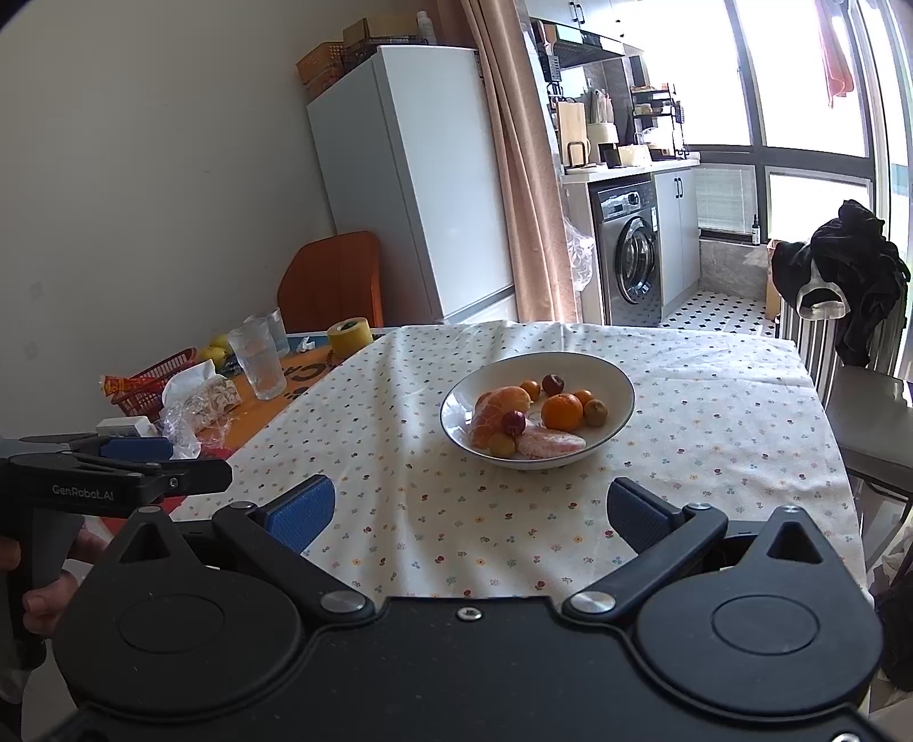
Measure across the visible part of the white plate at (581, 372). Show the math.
Actual size ≈ 19.8 cm
Opposite edges: (441, 422), (634, 400)
Apparent size = sqrt((634 - 441)^2 + (422 - 400)^2) = 194 px
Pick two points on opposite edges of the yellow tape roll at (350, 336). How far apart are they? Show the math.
Actual size ≈ 8.0 cm
Opposite edges: (330, 345), (370, 329)
Apparent size = sqrt((370 - 330)^2 + (345 - 329)^2) = 43 px
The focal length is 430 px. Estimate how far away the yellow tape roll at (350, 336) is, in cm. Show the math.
Depth = focal length * actual size / apparent size = 430 * 8.0 / 43 = 80.0 cm
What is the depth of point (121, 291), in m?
1.02
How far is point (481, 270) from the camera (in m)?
1.34
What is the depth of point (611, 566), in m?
0.28
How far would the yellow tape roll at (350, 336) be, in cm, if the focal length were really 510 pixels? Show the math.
Depth = focal length * actual size / apparent size = 510 * 8.0 / 43 = 94.9 cm
